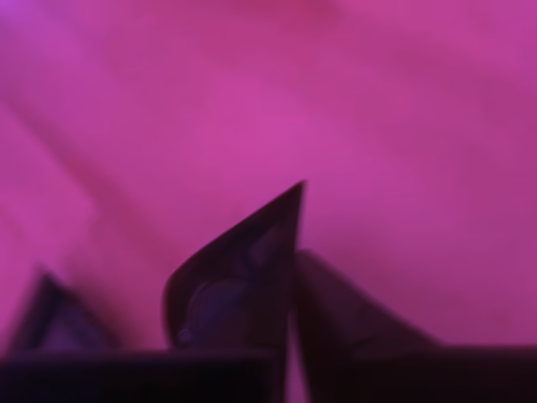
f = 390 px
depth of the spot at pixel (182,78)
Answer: about 7.4 inches
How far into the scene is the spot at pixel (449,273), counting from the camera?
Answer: about 5.1 inches
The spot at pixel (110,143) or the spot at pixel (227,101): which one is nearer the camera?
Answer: the spot at pixel (227,101)
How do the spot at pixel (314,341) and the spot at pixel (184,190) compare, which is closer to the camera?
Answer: the spot at pixel (314,341)
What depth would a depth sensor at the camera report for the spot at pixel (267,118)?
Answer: about 6.5 inches
